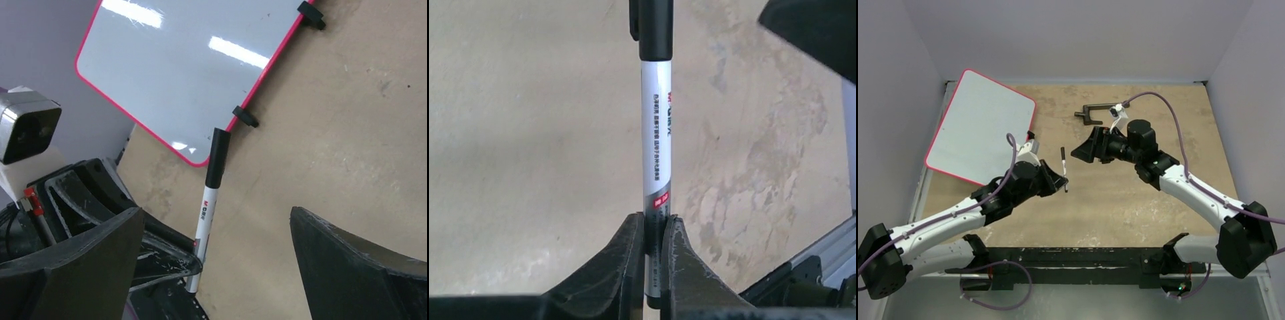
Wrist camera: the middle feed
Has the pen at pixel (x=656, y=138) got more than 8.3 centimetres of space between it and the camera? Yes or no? Yes.
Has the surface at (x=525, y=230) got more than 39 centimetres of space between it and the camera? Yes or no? No.
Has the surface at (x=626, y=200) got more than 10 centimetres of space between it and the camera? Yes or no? Yes.
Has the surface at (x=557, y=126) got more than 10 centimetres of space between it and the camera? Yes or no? Yes.
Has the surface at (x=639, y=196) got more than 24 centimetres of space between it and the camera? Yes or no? Yes.
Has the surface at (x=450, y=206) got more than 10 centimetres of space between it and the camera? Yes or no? Yes.
